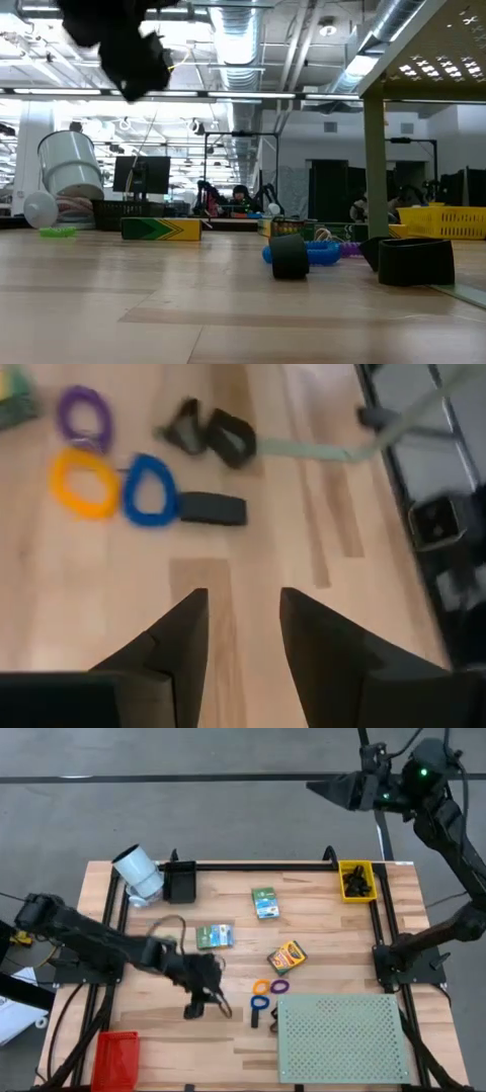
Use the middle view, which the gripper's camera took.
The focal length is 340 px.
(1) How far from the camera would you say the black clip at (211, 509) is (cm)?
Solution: 26.1 centimetres
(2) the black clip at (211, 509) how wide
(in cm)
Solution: 2.4 centimetres
